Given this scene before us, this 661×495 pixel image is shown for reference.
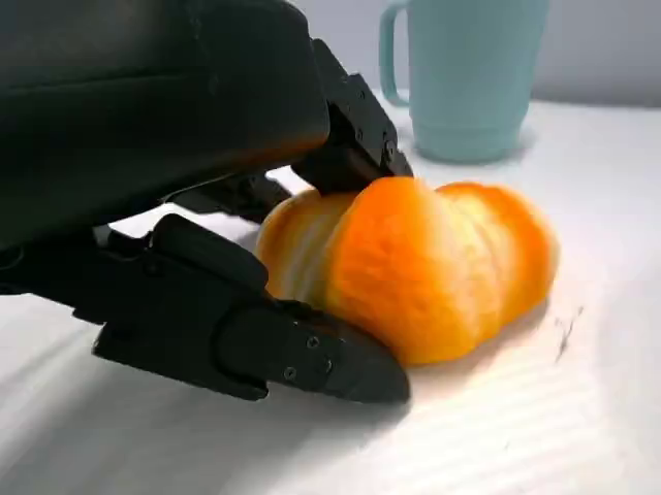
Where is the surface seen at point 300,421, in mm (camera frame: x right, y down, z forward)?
(-10, 50, 118)

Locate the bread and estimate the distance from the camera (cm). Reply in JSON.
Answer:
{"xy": [414, 263], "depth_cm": 10.7}

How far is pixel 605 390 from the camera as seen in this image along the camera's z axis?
0.114 m

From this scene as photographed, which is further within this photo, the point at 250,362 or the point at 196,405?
the point at 196,405

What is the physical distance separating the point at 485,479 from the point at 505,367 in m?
0.036

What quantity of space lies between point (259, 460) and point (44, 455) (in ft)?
0.214

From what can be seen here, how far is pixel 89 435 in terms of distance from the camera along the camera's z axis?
0.122 metres

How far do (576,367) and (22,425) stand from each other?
0.173 metres

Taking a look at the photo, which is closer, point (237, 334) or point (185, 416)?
point (237, 334)

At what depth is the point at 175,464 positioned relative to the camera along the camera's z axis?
0.364ft

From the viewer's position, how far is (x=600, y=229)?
0.178 m

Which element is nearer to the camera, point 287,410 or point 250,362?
point 250,362

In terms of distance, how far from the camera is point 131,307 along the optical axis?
7.6 centimetres

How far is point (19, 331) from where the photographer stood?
16.6 centimetres

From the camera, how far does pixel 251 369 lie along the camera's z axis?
88 mm

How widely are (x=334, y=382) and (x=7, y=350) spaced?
14.2 cm

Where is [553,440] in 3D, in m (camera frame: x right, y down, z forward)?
(0.056, 0.050, 0.104)

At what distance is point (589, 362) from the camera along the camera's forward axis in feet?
0.401
